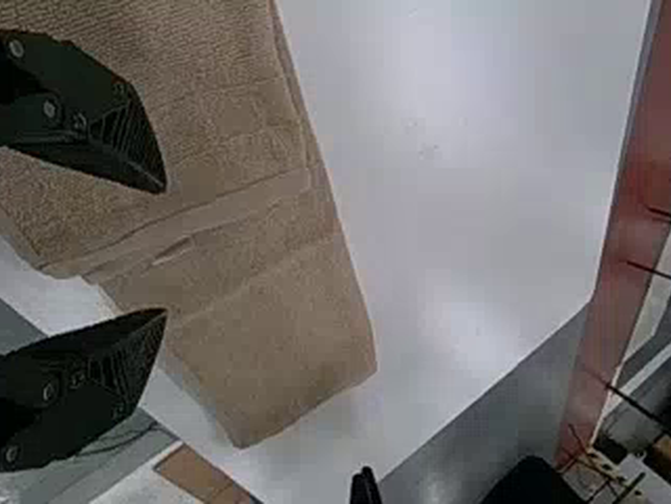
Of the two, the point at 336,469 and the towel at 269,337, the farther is the point at 336,469.
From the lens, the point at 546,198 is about 53.0 cm away.
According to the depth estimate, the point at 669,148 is 271.5 cm from the camera.
